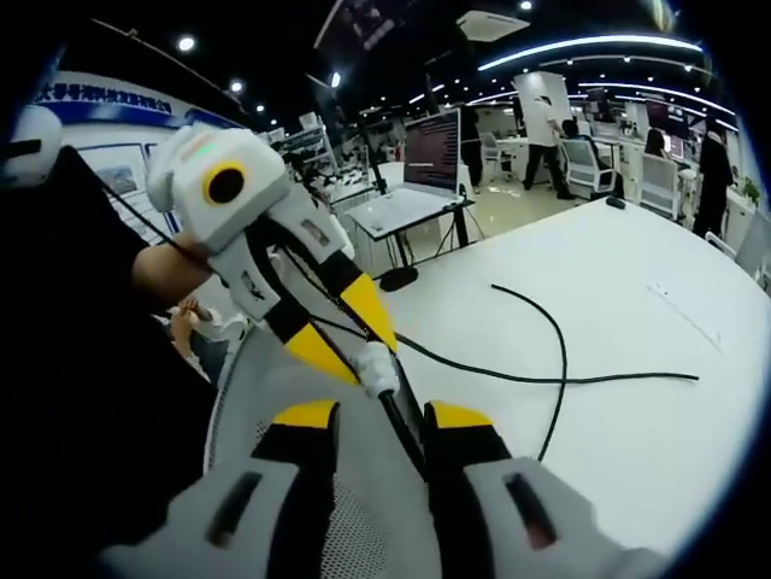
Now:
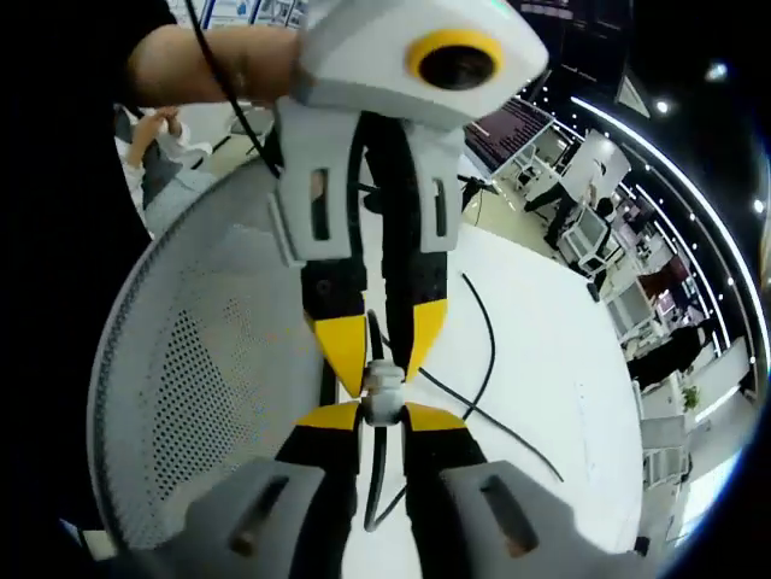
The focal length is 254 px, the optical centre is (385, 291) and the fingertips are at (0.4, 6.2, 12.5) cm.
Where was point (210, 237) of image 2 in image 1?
[258, 372]
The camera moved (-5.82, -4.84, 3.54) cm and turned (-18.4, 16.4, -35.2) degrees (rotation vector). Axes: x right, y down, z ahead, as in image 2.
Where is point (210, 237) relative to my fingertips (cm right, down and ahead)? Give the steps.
Same point in image 1: (258, 372)
Lens distortion: too large to triangulate
Depth by eye: about 13.1 cm
Right of the camera: about -11.2 cm
Down from the camera: about -3.5 cm
Offset = (right, down, depth) - fingertips = (-11.2, -3.5, 13.1) - (0.4, 6.2, 12.5) = (-11.6, -9.7, 0.6) cm
Between the fingers? no
